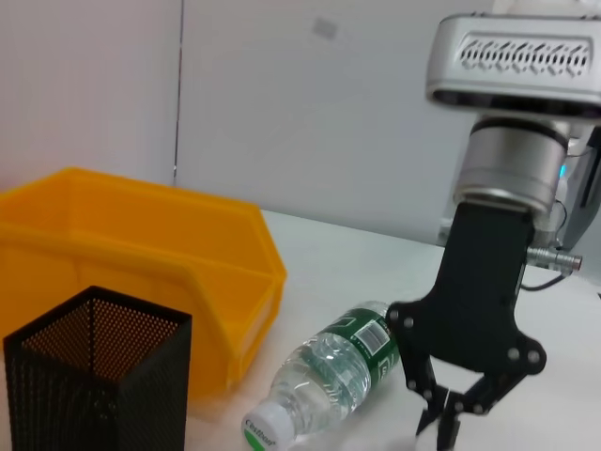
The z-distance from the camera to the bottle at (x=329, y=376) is 0.394 meters.
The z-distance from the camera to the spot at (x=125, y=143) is 0.696 meters.
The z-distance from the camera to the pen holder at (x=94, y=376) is 0.274 meters.
